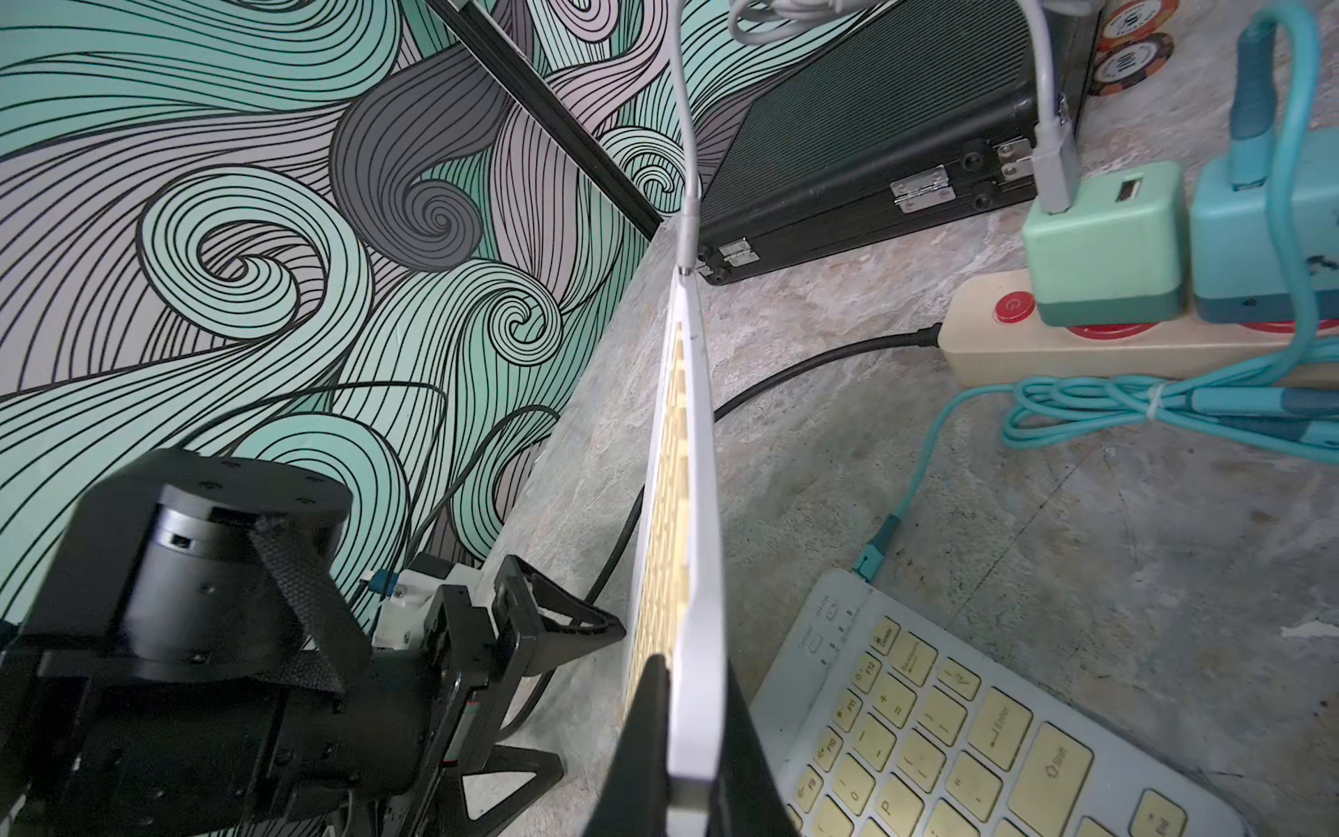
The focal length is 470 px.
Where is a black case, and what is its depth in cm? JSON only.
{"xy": [918, 94], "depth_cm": 30.3}
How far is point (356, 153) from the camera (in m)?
0.519
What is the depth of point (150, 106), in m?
0.418
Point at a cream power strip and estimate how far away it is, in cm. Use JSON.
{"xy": [997, 341], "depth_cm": 21.9}
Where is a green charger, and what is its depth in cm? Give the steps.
Location: (1109, 251)
Endpoints: (1098, 176), (1117, 323)
Span in pixels = √((1117 - 1098)² + (323 - 176)²) = 148 px
True span ≈ 5.1 cm
Depth = focal length × true span / span in pixels = 470 × 5.1 / 148 = 16.2 cm
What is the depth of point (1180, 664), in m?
0.150
